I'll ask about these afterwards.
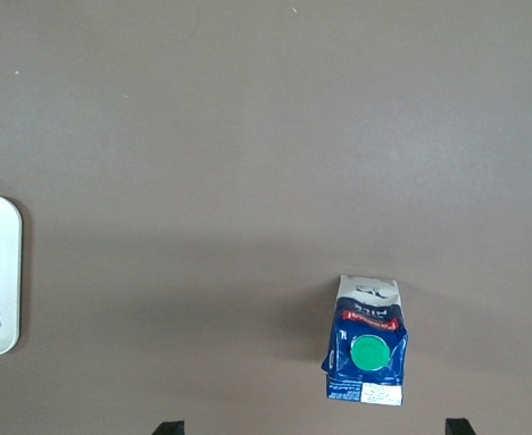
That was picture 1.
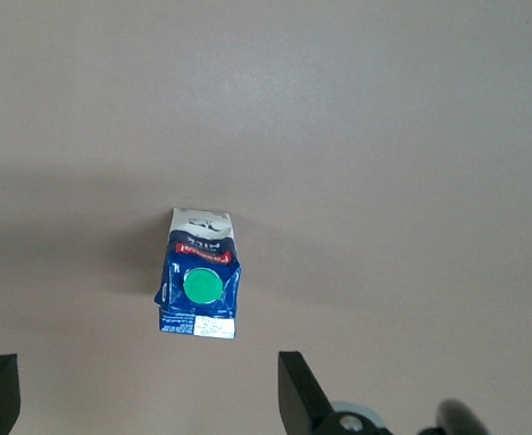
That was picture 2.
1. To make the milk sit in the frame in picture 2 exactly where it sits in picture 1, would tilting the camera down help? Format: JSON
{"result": "no"}
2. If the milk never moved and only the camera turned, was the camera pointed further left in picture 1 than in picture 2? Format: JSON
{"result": "yes"}
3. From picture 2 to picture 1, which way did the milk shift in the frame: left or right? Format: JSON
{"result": "right"}
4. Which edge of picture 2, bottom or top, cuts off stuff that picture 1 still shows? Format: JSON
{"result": "top"}
